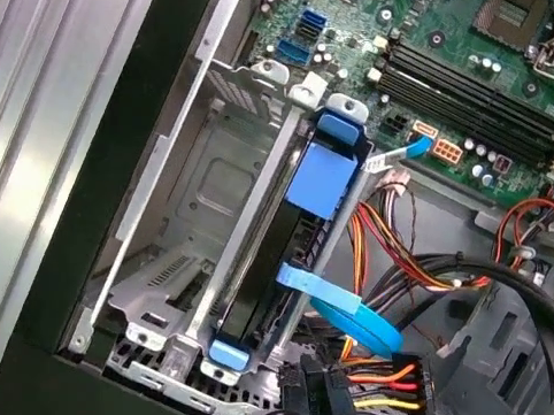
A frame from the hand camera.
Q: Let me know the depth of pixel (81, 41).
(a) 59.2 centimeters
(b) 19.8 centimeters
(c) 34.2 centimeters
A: (c) 34.2 centimeters
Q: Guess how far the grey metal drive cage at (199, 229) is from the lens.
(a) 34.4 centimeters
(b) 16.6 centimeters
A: (a) 34.4 centimeters
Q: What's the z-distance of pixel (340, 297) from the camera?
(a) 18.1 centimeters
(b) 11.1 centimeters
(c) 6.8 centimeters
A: (a) 18.1 centimeters
